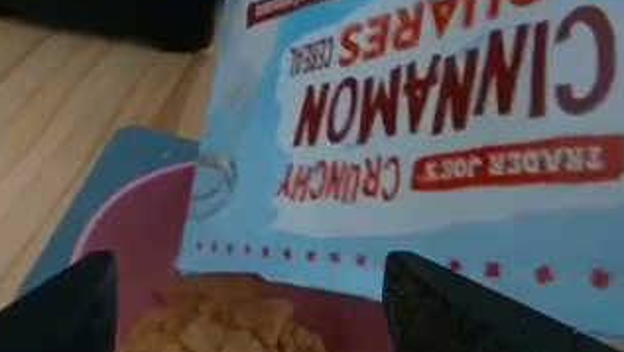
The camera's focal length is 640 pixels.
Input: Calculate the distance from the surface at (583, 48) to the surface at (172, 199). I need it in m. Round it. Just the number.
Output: 0.19
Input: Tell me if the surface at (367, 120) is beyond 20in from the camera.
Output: no
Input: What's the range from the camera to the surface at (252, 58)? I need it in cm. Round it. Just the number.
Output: 25
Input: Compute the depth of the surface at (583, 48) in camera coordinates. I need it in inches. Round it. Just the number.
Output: 6
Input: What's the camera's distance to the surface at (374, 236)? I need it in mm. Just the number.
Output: 183
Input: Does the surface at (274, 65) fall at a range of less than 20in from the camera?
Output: yes
